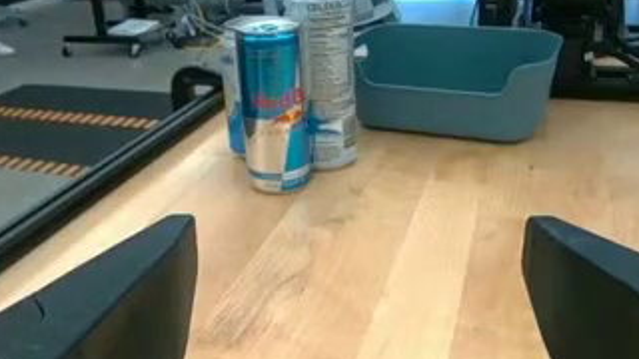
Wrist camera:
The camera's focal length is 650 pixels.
**Question:** Given the point at column 420, row 134 and the point at column 310, row 264, return the one farther from the camera.
**Answer:** the point at column 420, row 134

**Question:** how far is it the point at column 310, row 264 to the point at column 420, row 134
[mm]
**Answer:** about 258mm

**Question:** What's the straight distance from the point at column 616, row 224 over to the point at column 36, row 68? [mm]
**Answer:** about 3976mm

**Question:** Is the point at column 78, row 72 more than 9000mm from where the picture was taken?
**Answer:** no

